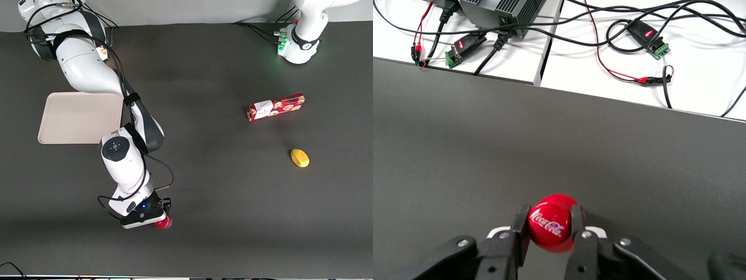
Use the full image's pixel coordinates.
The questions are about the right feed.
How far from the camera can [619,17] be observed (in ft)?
1.406

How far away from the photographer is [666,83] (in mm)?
376

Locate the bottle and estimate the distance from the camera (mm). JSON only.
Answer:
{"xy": [551, 224], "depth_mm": 138}

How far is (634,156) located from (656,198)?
0.214 feet

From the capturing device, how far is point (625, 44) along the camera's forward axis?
1.337 feet

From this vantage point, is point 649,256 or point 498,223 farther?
point 498,223

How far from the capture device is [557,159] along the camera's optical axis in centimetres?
34.1

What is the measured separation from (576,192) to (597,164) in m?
0.052

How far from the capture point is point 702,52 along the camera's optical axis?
39.0 centimetres

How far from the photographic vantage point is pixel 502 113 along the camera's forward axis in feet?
1.223

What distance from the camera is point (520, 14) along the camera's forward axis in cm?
39.1

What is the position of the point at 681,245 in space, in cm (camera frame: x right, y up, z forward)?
(15.5, -13.8, 29.1)

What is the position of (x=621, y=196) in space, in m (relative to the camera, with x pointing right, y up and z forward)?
(0.083, -0.079, 0.317)

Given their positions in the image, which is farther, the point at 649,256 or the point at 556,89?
the point at 556,89

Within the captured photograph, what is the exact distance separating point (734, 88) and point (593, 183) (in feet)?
0.921

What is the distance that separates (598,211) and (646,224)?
0.216 feet

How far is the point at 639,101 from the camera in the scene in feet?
1.220
